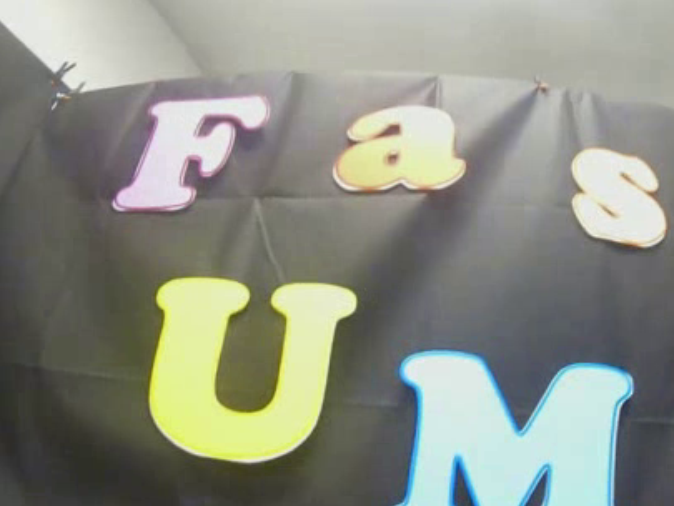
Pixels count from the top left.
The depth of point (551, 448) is 65 centimeters.
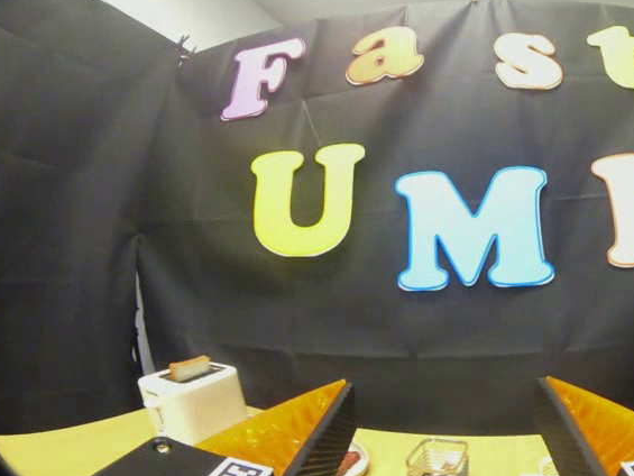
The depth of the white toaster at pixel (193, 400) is 61 centimeters.
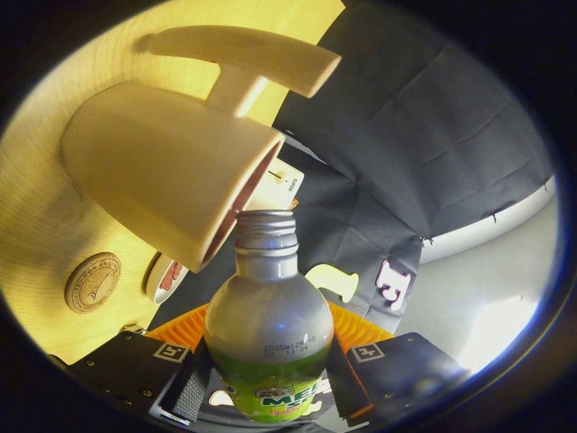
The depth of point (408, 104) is 66 centimeters.
